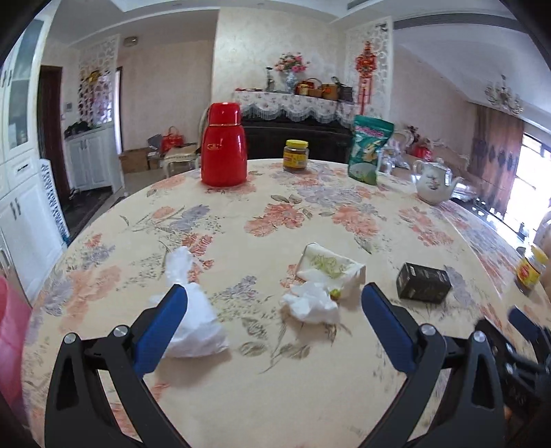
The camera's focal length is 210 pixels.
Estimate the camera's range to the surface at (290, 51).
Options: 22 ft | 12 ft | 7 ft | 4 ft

7 ft

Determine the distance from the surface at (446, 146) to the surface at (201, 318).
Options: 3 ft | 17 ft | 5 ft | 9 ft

17 ft

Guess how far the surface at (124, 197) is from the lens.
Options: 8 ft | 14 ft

8 ft

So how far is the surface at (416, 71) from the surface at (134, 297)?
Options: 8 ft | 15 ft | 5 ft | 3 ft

15 ft

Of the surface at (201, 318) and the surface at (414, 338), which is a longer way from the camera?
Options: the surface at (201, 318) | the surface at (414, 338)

the surface at (201, 318)

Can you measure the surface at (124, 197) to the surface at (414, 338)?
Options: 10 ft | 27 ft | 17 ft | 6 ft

10 ft

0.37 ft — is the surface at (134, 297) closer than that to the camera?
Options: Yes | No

No

